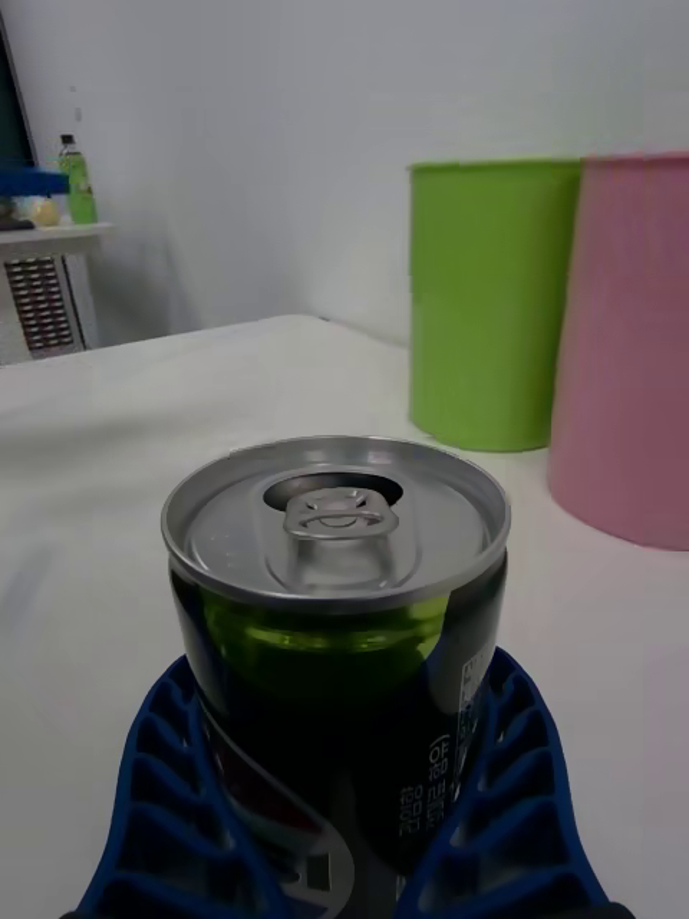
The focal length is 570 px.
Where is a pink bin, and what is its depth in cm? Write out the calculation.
Position in the image: (633, 358)
Edge pixels: (618, 157), (618, 537)
Size in pixels = 537 − 157 = 380 px
Actual size ≈ 21.9 cm
Depth = focal length × actual size / size in pixels = 570 × 21.9 / 380 = 32.9 cm
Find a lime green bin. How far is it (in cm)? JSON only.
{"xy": [487, 300], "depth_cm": 42.0}
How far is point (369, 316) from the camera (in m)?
0.82
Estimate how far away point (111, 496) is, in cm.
43.2
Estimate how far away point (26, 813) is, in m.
0.21
